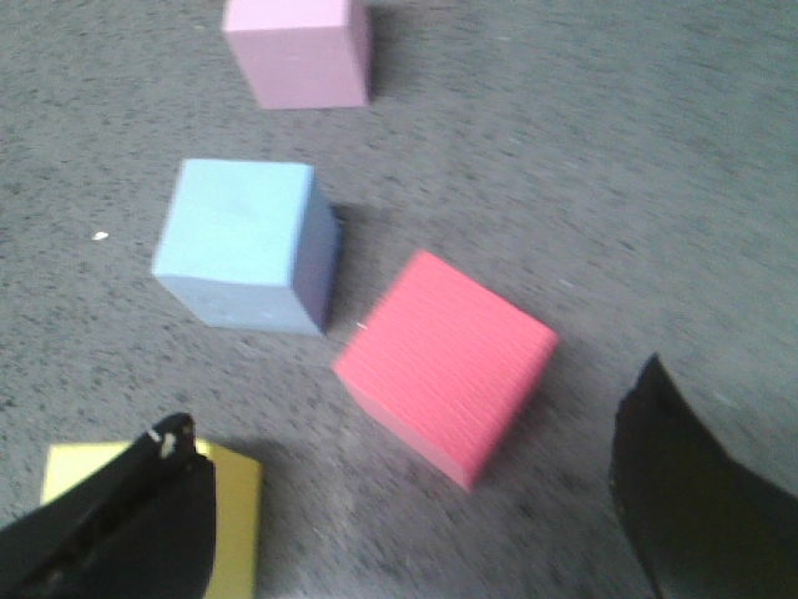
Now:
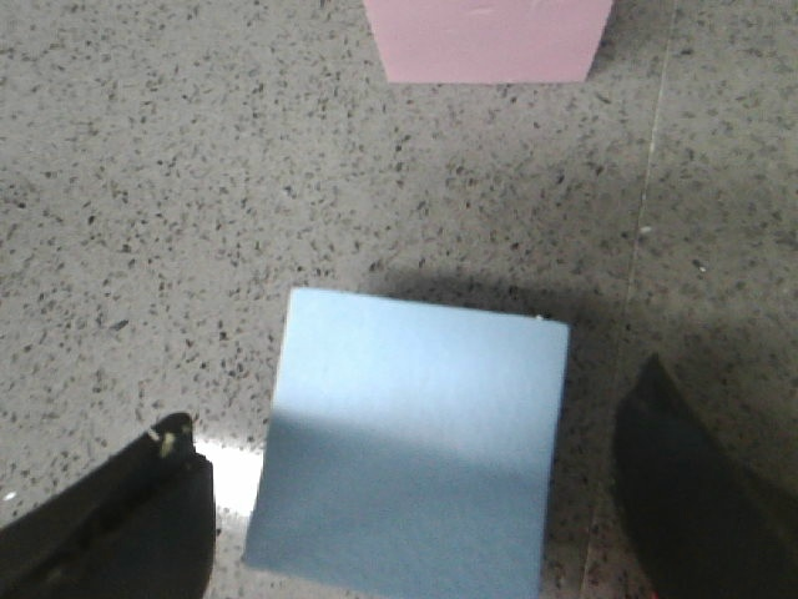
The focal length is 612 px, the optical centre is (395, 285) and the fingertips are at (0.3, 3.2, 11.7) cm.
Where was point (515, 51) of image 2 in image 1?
[321, 84]
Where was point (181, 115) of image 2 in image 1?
[144, 129]
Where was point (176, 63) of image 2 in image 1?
[144, 104]
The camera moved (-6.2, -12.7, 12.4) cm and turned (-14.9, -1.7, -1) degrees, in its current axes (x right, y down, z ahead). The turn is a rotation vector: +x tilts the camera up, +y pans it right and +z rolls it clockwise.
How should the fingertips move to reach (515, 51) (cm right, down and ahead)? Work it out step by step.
In image 1: (321, 84)
Lens distortion: small
Corrected for the turn = (321, 84) rotated by (14.9, 1.7, 1) degrees = (336, -114)
Disparity in x = 336 - 515 = -179 px
Pixels from centre = 336 - 395 = -59 px
Depth = (focal length * move right - pixels from centre * move ahead) / disparity = (612 * (-6.2) - (-59) * 12.4) / (-179) = (-3794.4 - (-731.6)) / (-179) = -3062.8 / (-179) = 17.1 cm
Right of the camera = (x - centre x) * depth / focal length = (515 - 395) * 17.1 / 612 = 3.4 cm
Down from the camera = (y - centre y) * depth / focal length = (51 - 285) * 17.1 / 612 = -6.5 cm
Offset = (right, down, depth) - fingertips = (3.4, -6.5, 17.1) - (0.3, 3.2, 11.7) = (3.1, -9.7, 5.4) cm
Between the fingers? no
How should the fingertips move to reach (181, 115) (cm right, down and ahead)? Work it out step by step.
In image 1: (144, 129)
Lens distortion: small
Corrected for the turn = (144, 129) rotated by (14.9, 1.7, 1) degrees = (143, -59)
Disparity in y = -59 - 115 = -174 px
Pixels from centre = -59 - 285 = -344 px
Depth = (focal length * move down - pixels from centre * move ahead) / disparity = (612 * (-12.7) - (-344) * 12.4) / (-174) = (-7772.4 - (-4265.6)) / (-174) = -3506.8 / (-174) = 20.2 cm
Right of the camera ≈ -6.9 cm
Down from the camera ≈ -5.5 cm
Offset = (right, down, depth) - fingertips = (-6.9, -5.5, 20.2) - (0.3, 3.2, 11.7) = (-7.2, -8.7, 8.5) cm
Between the fingers? no
